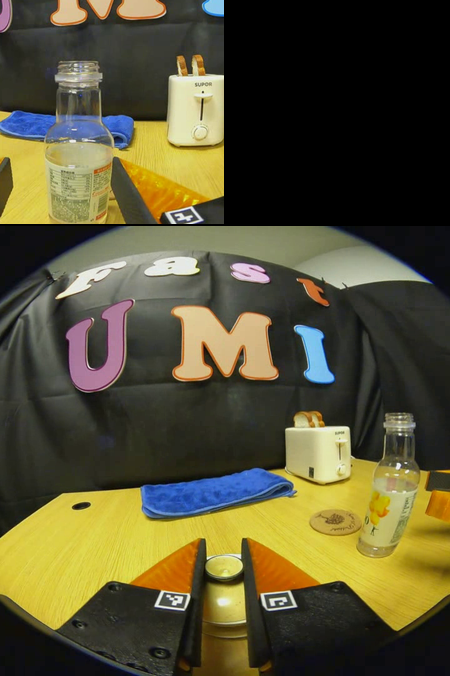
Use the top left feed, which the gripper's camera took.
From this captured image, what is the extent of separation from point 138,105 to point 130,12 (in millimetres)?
279

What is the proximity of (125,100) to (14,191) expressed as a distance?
0.413 meters

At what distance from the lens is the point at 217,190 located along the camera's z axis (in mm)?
234

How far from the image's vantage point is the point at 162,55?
0.531m

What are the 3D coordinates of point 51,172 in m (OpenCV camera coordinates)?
(-0.040, 0.051, 0.145)

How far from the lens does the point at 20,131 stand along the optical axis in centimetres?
43.6

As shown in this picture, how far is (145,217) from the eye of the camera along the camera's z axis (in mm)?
95

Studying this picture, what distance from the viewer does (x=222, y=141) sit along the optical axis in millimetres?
399

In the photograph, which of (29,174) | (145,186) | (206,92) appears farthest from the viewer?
(206,92)

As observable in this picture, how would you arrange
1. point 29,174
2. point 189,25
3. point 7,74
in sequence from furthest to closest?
point 7,74, point 189,25, point 29,174

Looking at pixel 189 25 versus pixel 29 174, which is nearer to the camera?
pixel 29 174

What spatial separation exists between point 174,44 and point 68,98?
0.457m

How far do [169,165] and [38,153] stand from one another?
221mm

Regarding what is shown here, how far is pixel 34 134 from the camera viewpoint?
0.426m

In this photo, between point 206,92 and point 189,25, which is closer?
point 206,92

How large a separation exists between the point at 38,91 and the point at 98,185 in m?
0.549

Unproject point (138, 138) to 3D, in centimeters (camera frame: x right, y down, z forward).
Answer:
(5.9, 6.5, 45.8)

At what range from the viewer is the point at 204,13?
476mm

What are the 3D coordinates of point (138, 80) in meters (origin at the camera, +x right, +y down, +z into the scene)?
(0.071, -0.092, 0.561)

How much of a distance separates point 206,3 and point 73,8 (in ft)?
1.217

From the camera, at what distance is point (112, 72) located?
0.564m

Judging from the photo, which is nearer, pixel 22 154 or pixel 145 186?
pixel 145 186

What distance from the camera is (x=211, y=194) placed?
8.98 inches
